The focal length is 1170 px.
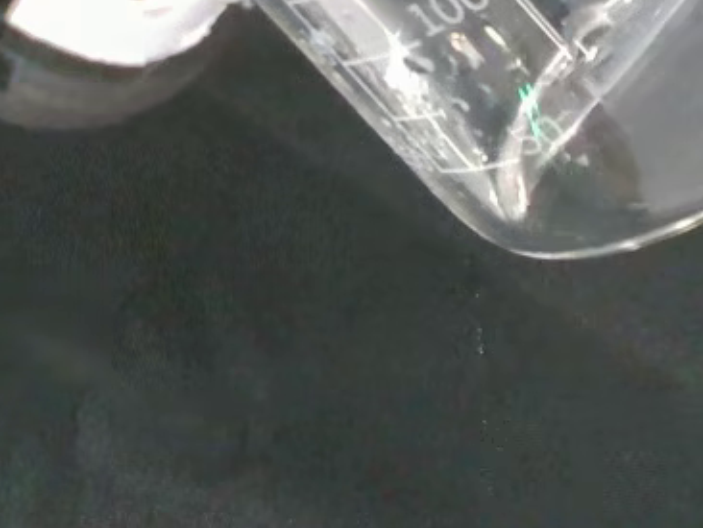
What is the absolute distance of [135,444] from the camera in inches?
9.80

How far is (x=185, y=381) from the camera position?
25.3cm

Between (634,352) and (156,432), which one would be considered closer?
(156,432)

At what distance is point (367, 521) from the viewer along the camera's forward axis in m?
0.260

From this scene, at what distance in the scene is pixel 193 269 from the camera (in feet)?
0.837

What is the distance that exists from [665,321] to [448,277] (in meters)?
0.055

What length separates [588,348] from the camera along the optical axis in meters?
0.276

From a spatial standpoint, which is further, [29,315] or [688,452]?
[688,452]

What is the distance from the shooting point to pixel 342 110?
0.874ft

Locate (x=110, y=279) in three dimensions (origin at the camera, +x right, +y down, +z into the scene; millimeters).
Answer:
(-51, 3, 251)

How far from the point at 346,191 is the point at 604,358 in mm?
73

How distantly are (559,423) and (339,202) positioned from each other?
73mm

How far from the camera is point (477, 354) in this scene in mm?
269

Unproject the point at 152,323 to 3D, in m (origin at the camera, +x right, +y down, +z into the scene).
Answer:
(-0.043, 0.013, 0.252)

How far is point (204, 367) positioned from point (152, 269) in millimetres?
24

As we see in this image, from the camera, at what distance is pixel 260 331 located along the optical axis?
25.8 cm

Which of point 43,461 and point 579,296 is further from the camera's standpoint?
point 579,296
